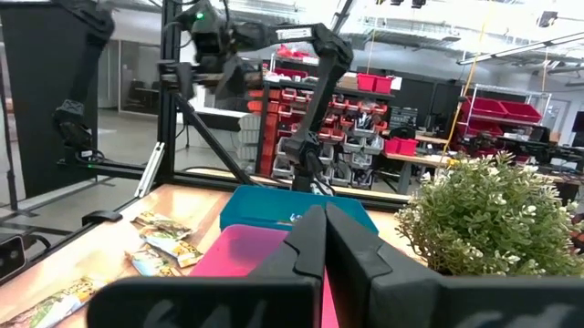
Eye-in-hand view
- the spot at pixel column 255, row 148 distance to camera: 118.4 inches.
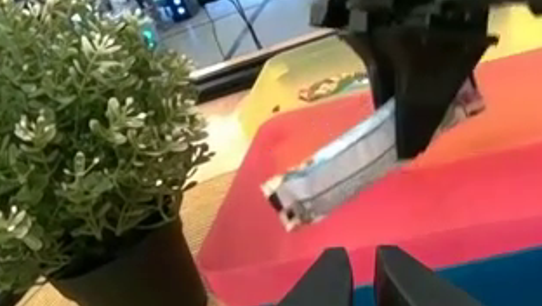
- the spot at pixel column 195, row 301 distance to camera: 14.2 inches.
